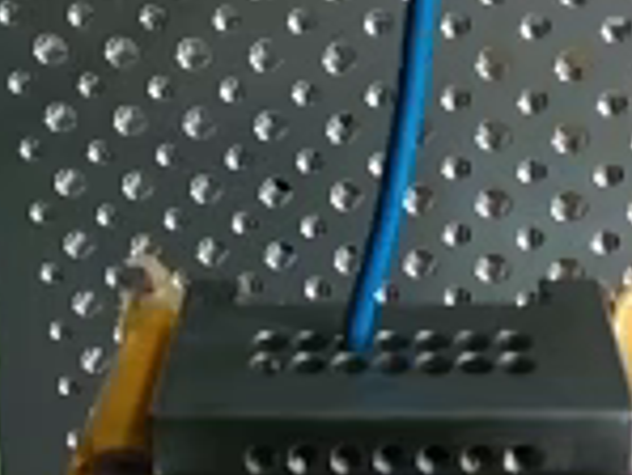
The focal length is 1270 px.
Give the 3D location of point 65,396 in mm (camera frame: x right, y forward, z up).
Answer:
(-77, 403, -49)

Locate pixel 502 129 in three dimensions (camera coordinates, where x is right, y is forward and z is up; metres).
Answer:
(0.049, 0.334, 0.029)

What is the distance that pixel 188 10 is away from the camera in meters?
0.333

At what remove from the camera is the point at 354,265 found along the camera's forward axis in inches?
14.26

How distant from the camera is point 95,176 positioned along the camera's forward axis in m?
0.362

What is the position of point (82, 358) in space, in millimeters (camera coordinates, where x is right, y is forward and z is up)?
(-71, 394, -37)

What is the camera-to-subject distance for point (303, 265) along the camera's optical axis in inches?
14.28

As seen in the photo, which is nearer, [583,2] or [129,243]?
[583,2]

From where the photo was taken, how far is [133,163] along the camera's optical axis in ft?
1.174

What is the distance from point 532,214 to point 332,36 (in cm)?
7.2

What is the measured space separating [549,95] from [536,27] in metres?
0.018

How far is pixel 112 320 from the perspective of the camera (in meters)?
0.385

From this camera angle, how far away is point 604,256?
0.343 metres

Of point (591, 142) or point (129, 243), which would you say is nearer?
point (591, 142)

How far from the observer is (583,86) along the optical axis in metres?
0.321

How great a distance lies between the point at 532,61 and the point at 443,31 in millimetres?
24

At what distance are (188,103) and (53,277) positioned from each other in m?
0.076

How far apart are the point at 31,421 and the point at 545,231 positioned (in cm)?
17.6

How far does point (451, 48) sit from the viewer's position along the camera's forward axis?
32.3 cm

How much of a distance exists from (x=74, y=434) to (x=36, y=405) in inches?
0.60
